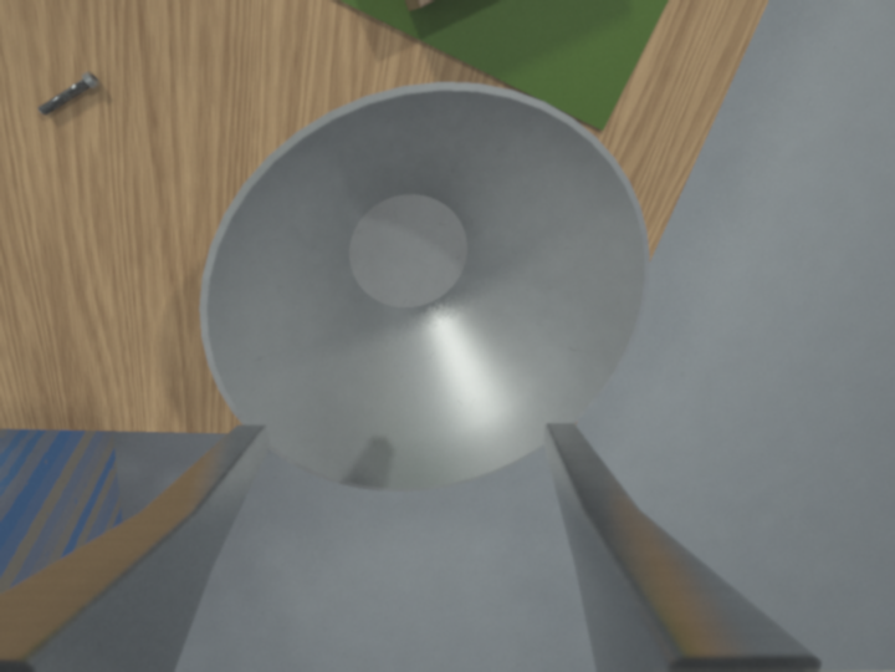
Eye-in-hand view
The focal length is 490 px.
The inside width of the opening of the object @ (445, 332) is 13.7cm.
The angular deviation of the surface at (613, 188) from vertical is 19°.
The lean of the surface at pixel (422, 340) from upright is 38°.
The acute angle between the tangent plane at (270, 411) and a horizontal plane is 67°.
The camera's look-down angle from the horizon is 56°.
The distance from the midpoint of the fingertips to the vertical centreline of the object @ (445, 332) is 2.0cm.
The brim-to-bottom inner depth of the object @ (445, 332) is 6.8cm.
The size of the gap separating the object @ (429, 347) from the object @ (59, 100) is 7.3cm.
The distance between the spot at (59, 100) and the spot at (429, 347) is 15.4cm.
